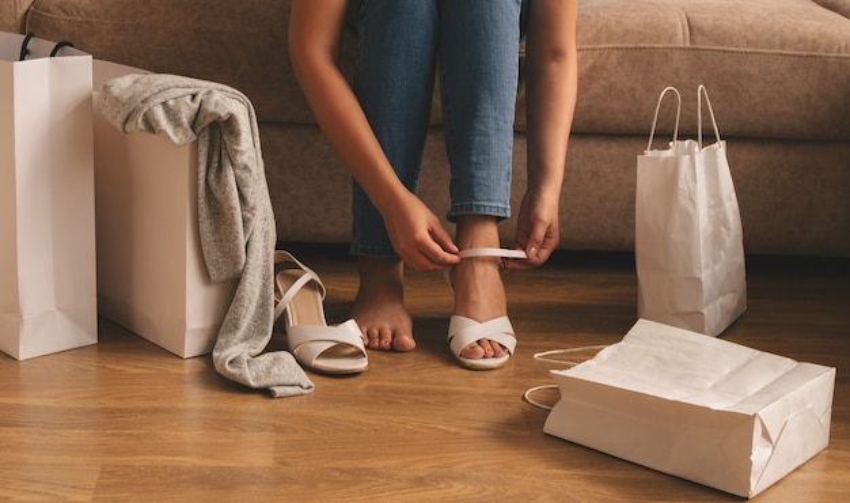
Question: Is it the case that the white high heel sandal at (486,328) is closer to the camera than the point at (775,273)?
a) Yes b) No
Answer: a) Yes

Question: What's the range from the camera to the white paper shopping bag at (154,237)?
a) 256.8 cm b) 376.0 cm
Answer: a) 256.8 cm

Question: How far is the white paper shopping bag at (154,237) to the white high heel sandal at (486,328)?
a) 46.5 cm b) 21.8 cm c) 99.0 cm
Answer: a) 46.5 cm

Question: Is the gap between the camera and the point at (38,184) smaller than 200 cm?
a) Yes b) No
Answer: b) No

